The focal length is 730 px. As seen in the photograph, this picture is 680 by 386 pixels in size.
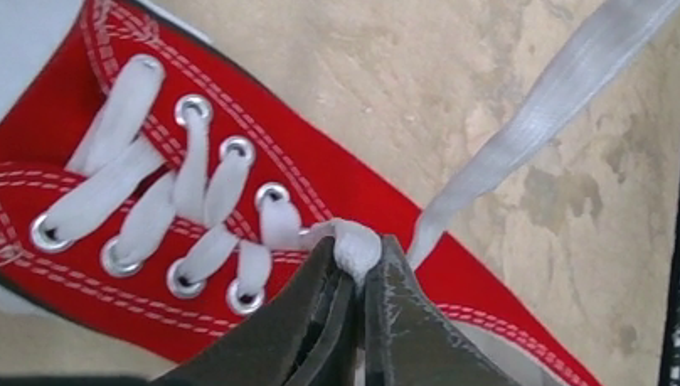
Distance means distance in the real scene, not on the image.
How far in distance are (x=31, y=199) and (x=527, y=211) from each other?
0.648 ft

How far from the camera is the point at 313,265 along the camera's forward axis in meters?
0.121

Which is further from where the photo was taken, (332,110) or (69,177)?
(332,110)

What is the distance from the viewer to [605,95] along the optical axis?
336mm

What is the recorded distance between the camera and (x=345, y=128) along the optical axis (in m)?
0.265

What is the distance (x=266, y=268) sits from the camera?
7.54 inches

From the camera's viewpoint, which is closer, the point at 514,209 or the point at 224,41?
the point at 224,41

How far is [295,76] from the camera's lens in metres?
0.258

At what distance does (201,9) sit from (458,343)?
0.185 m

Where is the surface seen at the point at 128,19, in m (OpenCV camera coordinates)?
(-0.056, -0.046, 0.193)

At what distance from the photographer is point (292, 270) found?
19.6 centimetres

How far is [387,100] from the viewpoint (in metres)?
0.275

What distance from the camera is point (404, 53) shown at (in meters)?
0.282

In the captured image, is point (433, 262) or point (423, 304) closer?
point (423, 304)

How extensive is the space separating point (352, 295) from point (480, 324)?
0.104m

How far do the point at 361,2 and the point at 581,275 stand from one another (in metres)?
0.150

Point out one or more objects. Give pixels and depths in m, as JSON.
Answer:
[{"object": "top eyelets", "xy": [270, 201], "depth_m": 0.200}]

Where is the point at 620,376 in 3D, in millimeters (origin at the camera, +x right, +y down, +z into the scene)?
(122, 80, 312)
